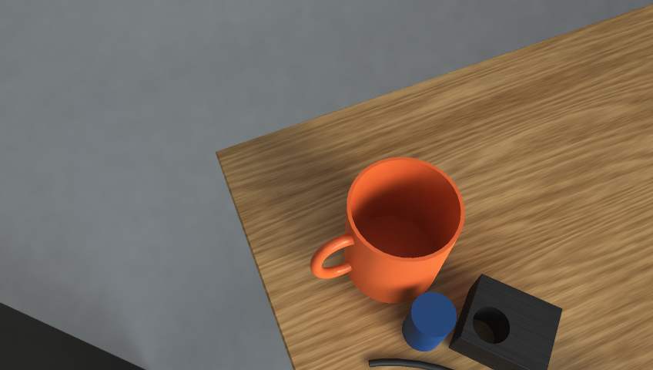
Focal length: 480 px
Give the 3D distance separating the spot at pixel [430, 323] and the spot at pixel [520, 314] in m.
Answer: 0.08
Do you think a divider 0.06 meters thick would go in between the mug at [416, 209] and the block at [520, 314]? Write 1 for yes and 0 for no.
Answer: 0
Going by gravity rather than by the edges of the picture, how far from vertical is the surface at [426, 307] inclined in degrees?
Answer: 90
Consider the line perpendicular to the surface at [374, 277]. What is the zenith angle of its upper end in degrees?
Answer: 90
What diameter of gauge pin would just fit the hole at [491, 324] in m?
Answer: 0.03
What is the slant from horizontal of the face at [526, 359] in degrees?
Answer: 0
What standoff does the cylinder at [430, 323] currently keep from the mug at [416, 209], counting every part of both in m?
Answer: 0.01
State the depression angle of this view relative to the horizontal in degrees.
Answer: 60
